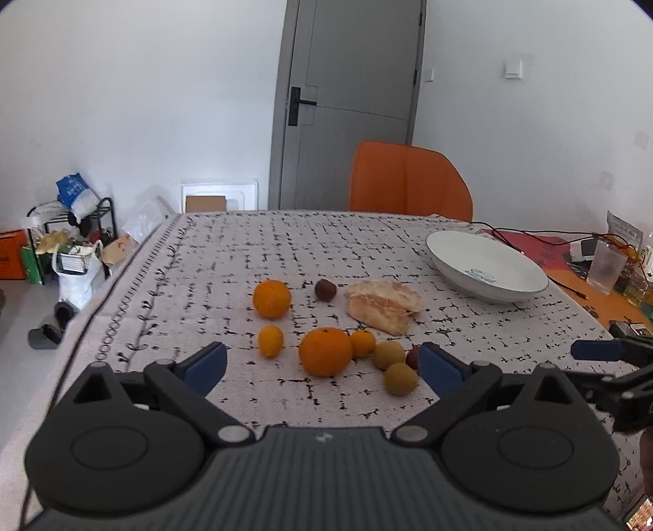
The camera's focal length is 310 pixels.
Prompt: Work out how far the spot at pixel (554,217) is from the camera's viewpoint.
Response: approximately 85.7 centimeters

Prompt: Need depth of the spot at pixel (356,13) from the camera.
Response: approximately 132.1 centimeters

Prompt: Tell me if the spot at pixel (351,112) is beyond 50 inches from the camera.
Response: yes

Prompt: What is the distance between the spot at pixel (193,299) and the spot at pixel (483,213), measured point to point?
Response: approximately 132.1 centimeters

